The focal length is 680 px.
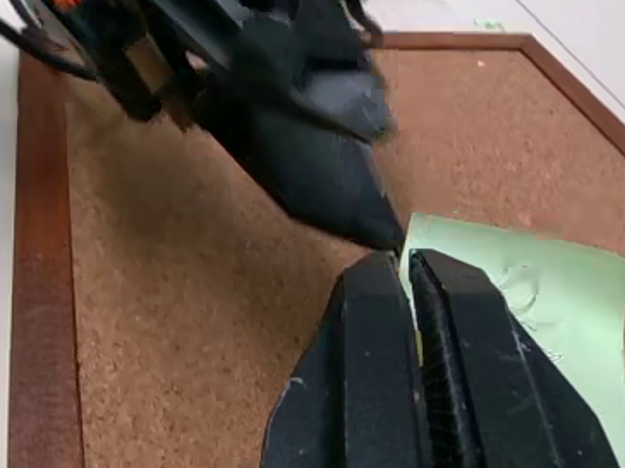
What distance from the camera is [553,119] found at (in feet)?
1.133

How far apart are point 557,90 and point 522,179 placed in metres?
0.103

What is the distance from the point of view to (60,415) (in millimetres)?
179

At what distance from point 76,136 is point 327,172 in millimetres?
142

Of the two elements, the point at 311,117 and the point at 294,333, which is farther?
the point at 294,333

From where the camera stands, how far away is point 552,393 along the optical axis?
0.219 feet

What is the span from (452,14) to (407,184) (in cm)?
23.7

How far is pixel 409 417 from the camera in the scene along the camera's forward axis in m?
0.063

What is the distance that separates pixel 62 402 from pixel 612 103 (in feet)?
1.183

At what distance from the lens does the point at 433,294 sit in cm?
8.1

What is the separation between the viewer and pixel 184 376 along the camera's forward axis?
19.5 cm

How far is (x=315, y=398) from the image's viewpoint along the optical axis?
0.220ft

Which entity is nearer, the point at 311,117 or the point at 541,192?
the point at 311,117

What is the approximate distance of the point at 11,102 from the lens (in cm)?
29.0

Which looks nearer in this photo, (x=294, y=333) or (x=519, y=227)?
(x=294, y=333)

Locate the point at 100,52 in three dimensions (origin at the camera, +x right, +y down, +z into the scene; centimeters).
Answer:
(-5.1, -4.4, 16.2)

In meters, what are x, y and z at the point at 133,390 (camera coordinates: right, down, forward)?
(-0.050, 0.044, 0.190)

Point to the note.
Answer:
(567,333)
